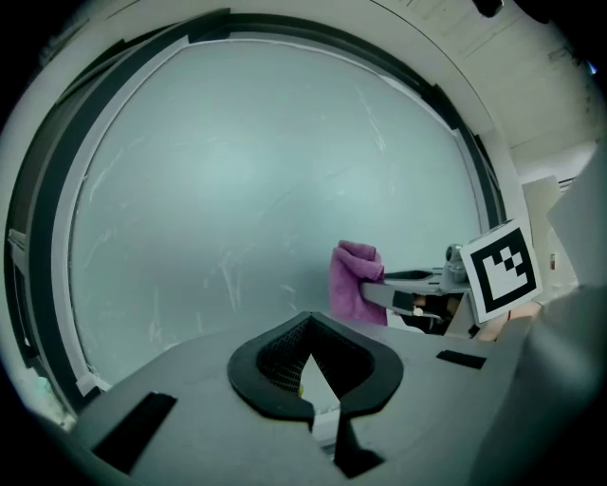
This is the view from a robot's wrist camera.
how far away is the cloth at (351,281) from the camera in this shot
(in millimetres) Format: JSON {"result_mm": 184}
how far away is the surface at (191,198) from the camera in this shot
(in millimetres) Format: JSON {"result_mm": 189}
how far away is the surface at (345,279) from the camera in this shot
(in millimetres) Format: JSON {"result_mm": 184}
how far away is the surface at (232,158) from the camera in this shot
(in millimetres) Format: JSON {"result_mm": 211}
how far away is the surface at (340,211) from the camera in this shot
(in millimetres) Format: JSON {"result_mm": 253}
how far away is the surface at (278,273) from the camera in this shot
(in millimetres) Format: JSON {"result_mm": 215}
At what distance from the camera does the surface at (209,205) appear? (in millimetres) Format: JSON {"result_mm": 196}
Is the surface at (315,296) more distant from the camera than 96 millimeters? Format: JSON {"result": true}
